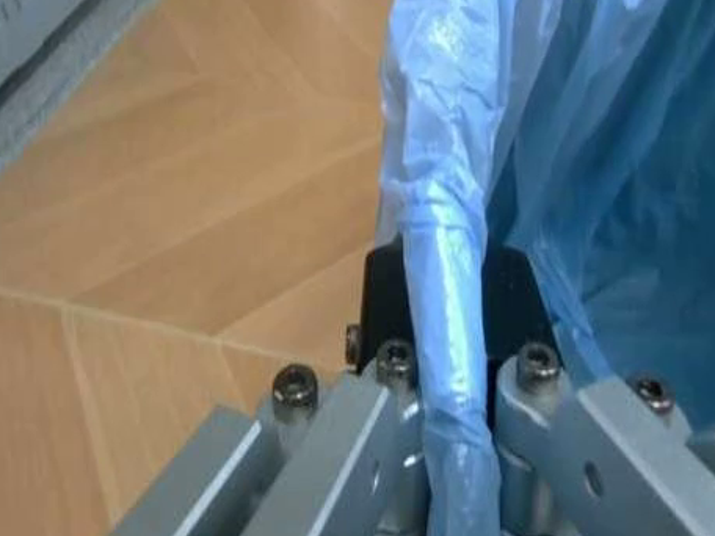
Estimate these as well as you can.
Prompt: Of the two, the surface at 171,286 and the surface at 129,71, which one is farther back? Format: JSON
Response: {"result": "surface at 129,71"}

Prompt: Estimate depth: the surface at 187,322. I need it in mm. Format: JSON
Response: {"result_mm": 594}

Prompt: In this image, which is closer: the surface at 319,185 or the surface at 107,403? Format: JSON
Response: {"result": "surface at 107,403"}

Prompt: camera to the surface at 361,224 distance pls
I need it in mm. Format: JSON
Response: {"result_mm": 674}

